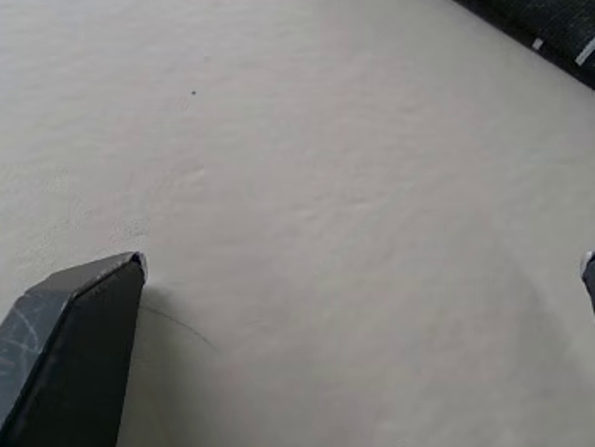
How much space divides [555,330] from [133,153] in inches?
3.25

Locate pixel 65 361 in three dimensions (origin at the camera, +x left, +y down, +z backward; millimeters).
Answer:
(25, 15, -71)

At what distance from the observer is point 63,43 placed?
0.447 feet

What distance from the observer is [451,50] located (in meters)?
0.164

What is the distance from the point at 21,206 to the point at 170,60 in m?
0.045

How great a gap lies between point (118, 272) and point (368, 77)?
0.081 meters

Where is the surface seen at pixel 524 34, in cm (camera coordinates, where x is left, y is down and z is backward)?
(-5.8, -4.8, -17.3)

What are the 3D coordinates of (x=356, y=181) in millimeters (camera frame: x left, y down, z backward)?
(-11, -8, -132)

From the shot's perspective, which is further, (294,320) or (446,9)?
(446,9)

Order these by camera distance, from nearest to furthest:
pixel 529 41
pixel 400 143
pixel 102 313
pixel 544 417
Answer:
pixel 102 313 < pixel 544 417 < pixel 400 143 < pixel 529 41

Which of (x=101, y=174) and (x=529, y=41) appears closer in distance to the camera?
(x=101, y=174)

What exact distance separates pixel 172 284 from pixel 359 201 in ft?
0.130

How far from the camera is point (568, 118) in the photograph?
0.158 metres

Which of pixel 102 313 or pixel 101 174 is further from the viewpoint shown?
pixel 101 174

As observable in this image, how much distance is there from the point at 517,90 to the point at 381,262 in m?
0.066

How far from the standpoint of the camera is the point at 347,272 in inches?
4.70

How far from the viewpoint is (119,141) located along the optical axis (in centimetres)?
12.5

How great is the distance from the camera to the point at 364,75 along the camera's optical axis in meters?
0.152

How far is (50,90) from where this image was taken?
0.422 feet

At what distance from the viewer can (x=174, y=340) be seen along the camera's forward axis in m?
0.106

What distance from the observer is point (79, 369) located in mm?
75

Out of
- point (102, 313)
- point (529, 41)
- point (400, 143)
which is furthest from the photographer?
point (529, 41)

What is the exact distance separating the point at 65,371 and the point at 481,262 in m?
0.081
